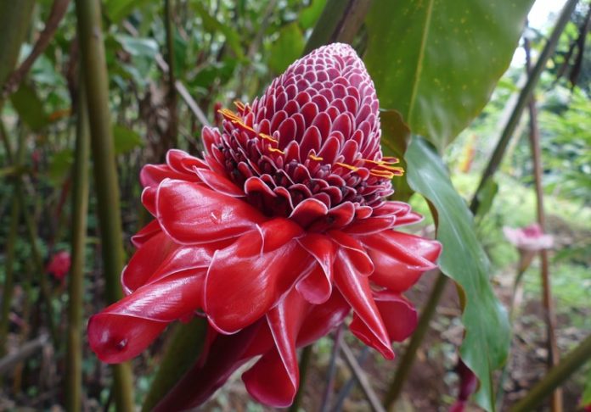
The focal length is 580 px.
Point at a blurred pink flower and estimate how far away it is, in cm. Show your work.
Pixel: (528, 237)
Endpoints: (503, 231), (553, 242)
Size in pixels = sqrt((553 - 503)^2 + (242 - 231)^2) = 51 px
Actual size: about 12.0 cm
Distance = focal length * actual size / size in pixels = 580 * 12.0 / 51 = 136.5 cm
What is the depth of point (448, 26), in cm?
62.5
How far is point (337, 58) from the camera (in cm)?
50.1
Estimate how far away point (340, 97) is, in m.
0.492
